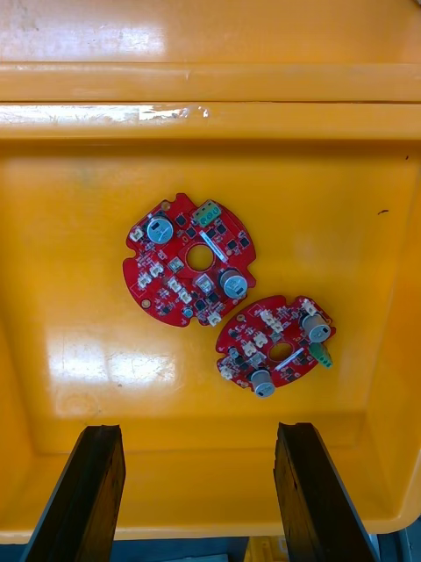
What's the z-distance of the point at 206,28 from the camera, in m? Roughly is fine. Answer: 0.20
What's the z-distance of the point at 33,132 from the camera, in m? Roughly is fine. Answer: 0.16
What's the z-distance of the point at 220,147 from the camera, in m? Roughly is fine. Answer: 0.22
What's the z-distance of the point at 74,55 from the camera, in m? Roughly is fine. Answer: 0.20
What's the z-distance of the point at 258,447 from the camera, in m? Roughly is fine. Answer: 0.32
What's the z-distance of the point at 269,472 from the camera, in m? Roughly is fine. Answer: 0.30
